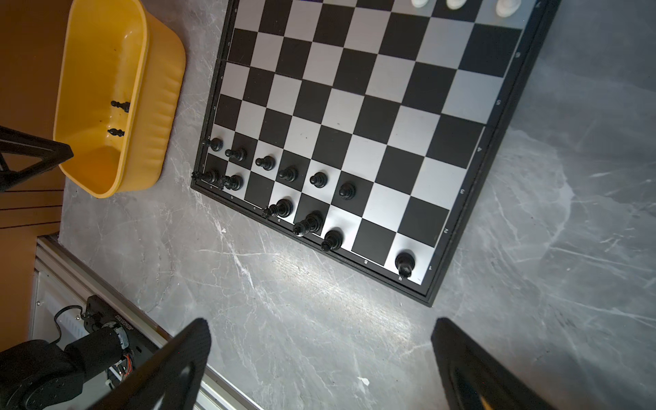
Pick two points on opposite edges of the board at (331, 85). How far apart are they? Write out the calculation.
Real size ≈ 31.7 cm
Edge pixels: (222, 39), (494, 154)
Size in pixels = √((494 − 222)² + (154 − 39)²) = 295 px
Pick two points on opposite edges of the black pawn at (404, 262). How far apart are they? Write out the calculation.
Real size ≈ 2.4 cm
Edge pixels: (401, 252), (410, 276)
Size in pixels = √((410 − 401)² + (276 − 252)²) = 26 px
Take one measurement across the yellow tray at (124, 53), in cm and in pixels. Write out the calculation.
Real size ≈ 17.6 cm
Edge pixels: (58, 90), (176, 107)
Size in pixels = √((176 − 58)² + (107 − 90)²) = 119 px
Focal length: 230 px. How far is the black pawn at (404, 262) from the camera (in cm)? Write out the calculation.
Distance from the camera = focal length × real size ÷ size in pixels = 230 × 2.4 ÷ 26 = 21.2 cm
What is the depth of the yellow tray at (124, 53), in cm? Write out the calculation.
Distance from the camera = focal length × real size ÷ size in pixels = 230 × 17.6 ÷ 119 = 34.0 cm
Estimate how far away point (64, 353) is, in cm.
35.0
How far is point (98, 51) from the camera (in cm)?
35.0
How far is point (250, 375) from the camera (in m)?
0.322
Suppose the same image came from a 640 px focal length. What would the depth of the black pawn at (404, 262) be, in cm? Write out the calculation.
Distance from the camera = focal length × real size ÷ size in pixels = 640 × 2.4 ÷ 26 = 59.1 cm
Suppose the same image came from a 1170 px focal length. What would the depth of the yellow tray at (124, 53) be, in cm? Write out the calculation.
Distance from the camera = focal length × real size ÷ size in pixels = 1170 × 17.6 ÷ 119 = 173.0 cm
